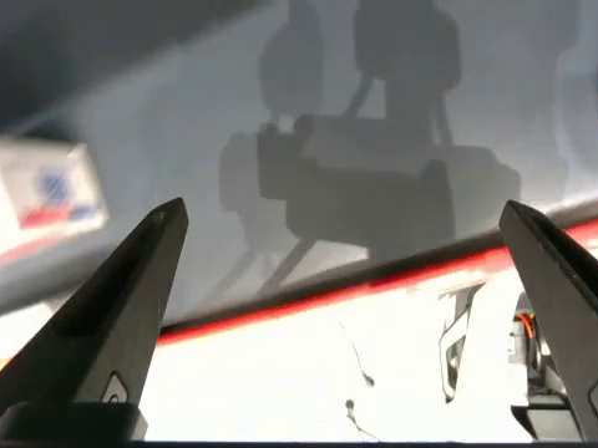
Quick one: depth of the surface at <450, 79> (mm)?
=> 169 mm
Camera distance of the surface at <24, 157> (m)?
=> 0.193 m
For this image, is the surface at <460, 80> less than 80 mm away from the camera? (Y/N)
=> N
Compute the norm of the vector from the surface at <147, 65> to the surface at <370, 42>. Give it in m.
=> 0.111 m
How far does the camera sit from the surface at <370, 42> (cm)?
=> 17.7 cm
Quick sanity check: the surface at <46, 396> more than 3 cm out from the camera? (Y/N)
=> Y
